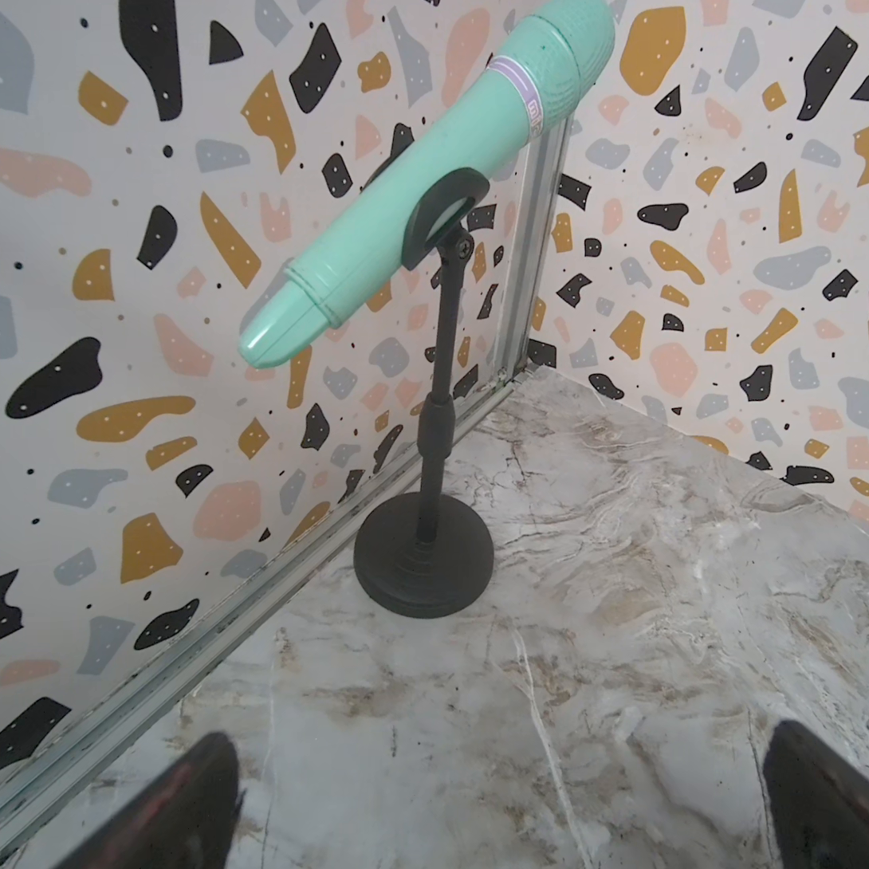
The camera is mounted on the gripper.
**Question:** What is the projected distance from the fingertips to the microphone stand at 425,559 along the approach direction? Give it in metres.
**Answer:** 0.275 m along the approach axis.

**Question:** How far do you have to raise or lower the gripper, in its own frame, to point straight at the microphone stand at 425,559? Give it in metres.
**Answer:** The gripper should go 0.172 m down.

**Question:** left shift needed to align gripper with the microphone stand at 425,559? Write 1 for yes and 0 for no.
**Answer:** 1

